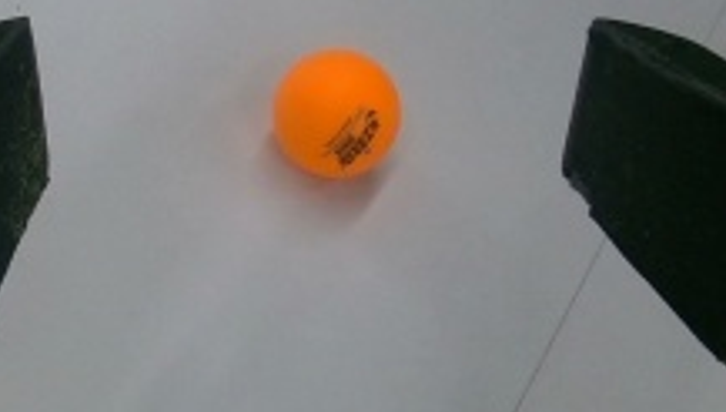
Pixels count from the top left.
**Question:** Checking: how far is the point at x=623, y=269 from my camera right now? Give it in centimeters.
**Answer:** 26.2 cm

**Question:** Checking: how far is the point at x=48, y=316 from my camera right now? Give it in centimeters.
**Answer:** 19.1 cm

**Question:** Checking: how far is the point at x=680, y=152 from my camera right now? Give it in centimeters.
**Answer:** 9.3 cm

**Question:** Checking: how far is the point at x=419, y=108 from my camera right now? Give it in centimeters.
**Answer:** 26.9 cm

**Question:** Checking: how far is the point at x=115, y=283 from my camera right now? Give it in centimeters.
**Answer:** 20.2 cm

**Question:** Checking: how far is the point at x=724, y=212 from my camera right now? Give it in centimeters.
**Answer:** 8.8 cm

